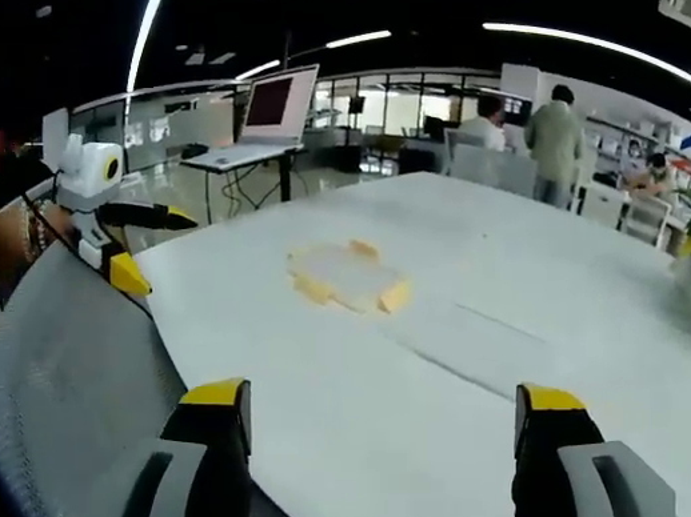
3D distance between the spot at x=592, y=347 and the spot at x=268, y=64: 570.2 centimetres
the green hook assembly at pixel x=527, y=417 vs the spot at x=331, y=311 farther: no green hook assembly in view
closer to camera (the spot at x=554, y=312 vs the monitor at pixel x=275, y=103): the spot at x=554, y=312
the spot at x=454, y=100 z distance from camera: 417.7 centimetres
